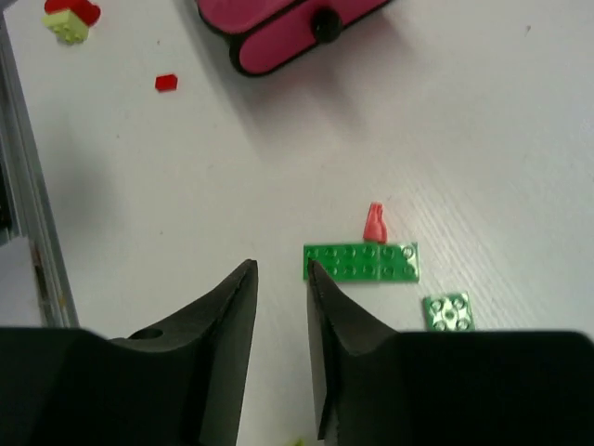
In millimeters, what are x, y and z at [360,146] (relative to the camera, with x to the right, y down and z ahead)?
(60, -78, 347)

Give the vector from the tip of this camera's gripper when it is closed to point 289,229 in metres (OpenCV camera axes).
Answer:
(-0.002, -0.015, 0.196)

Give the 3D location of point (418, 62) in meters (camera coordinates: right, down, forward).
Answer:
(0.118, -0.161, 0.351)

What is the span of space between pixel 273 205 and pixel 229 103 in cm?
13.5

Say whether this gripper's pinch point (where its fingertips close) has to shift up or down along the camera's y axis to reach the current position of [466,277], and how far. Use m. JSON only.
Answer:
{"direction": "down", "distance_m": 0.023}

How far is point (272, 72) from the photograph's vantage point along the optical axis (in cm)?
39.0

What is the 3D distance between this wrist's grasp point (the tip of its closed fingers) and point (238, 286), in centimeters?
3.9

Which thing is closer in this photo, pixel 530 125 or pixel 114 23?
pixel 530 125

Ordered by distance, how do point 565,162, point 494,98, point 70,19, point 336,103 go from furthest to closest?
point 70,19 > point 336,103 > point 494,98 > point 565,162

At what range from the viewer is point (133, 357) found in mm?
42

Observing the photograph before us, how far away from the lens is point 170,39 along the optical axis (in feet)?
1.479

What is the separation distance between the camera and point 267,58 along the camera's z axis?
0.368 m

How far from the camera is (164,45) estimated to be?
451mm

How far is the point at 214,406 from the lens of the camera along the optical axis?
76 mm

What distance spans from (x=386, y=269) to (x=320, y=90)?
0.197 meters

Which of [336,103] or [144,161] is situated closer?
[336,103]

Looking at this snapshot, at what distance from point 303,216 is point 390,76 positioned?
163mm

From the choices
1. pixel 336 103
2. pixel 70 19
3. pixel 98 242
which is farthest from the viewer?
pixel 70 19

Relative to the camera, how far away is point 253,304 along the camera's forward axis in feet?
0.488

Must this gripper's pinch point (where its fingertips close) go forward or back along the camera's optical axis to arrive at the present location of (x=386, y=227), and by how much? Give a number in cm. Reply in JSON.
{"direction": "forward", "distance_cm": 17.0}

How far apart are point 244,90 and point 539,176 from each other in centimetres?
29.9

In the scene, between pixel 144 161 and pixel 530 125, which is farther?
pixel 144 161

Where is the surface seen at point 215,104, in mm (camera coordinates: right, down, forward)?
(-91, -139, 406)

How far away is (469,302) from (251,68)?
300 mm

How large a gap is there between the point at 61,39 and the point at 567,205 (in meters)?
0.643

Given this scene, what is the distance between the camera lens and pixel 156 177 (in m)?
0.403

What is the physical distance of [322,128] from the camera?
362 mm
